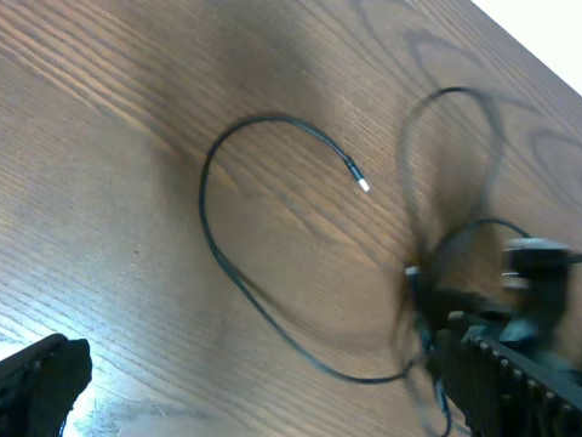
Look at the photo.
Measured from the camera, the point at (303, 243) is 374 millimeters away.
When the point at (87, 402) and the point at (434, 375) are compared by distance to the camera, the closer is the point at (87, 402).
Judging by eye, the point at (76, 129) is 307 millimeters from the camera.
The camera is separated from the point at (52, 225) by 294 millimeters.
